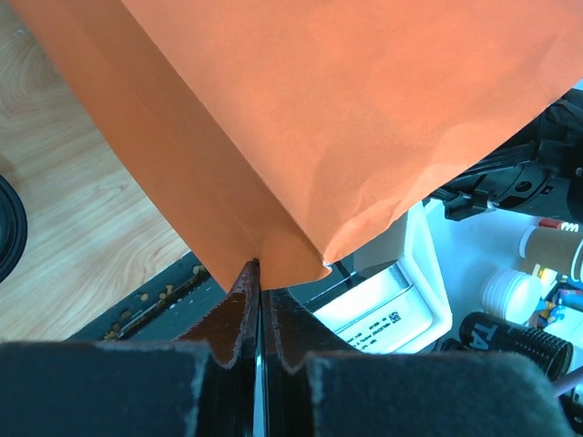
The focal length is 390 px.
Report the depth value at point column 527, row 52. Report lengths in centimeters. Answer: 11.6 cm
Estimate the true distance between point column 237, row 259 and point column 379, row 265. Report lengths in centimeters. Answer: 4.9 cm
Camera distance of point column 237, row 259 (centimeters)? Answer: 13.6 cm
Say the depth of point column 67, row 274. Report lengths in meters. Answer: 0.286 m
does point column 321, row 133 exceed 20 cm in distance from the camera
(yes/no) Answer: No
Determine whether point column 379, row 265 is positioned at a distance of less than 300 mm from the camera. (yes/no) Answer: Yes
